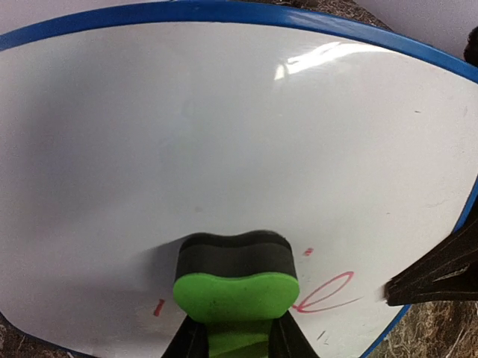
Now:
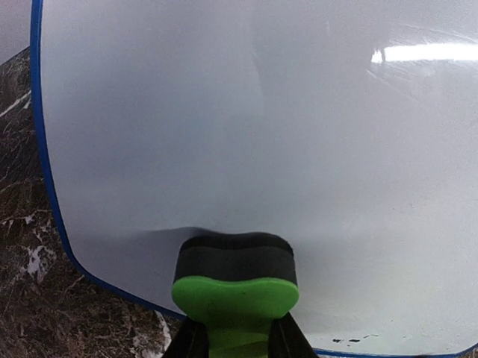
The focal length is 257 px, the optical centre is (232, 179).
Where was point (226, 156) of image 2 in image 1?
[19, 274]
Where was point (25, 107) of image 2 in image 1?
out of view
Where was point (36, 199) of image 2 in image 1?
out of view
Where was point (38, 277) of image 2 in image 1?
out of view
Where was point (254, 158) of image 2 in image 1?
[27, 274]
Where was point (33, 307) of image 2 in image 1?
out of view
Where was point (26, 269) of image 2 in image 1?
out of view
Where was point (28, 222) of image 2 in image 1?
out of view
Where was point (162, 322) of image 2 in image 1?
out of view
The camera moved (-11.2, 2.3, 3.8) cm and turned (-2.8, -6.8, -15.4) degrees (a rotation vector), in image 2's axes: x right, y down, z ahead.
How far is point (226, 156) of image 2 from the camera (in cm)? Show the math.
Match in image 1: (19, 274)
Lens distortion: too large to triangulate
Depth: about 7.7 cm
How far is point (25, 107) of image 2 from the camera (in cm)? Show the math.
Match in image 1: out of view, so can't triangulate
Depth: about 18.3 cm
